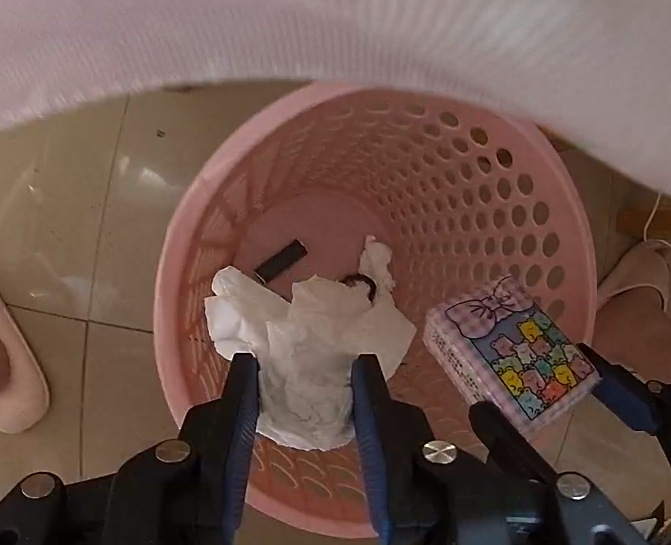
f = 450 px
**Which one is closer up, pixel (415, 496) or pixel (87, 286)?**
pixel (415, 496)

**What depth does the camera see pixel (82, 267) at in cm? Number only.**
35.8

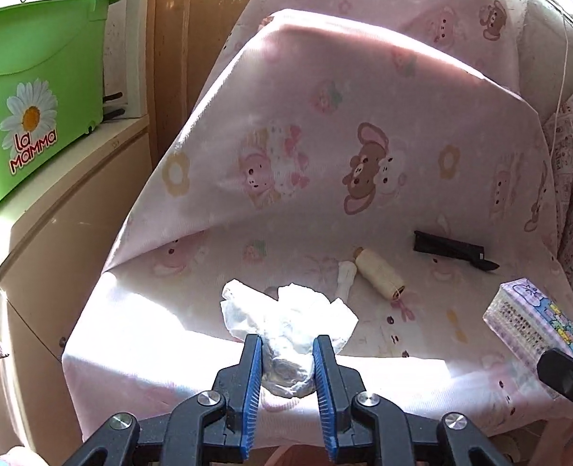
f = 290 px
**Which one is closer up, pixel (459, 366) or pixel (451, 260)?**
pixel (459, 366)

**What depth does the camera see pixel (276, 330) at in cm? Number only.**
12.3

